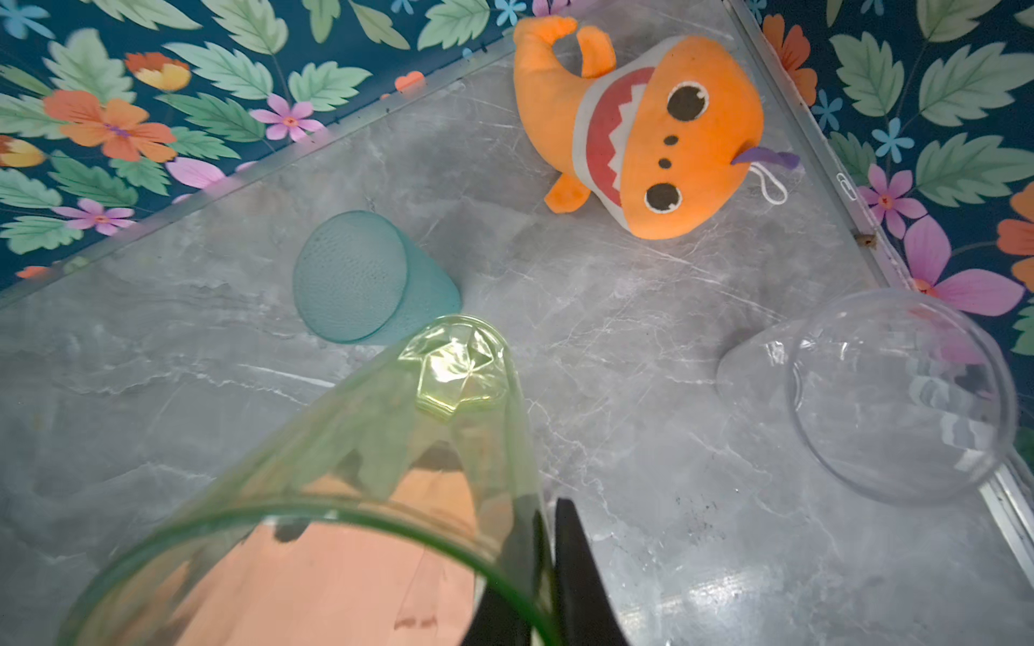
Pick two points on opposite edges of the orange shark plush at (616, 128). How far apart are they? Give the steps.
Physical size ≈ 17.9 cm
Opposite edges: (519, 114), (751, 149)
Apparent size = √((751 - 519)² + (149 - 114)²) = 235 px
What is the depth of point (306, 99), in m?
0.37
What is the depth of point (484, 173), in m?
0.35
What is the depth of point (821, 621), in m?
0.26
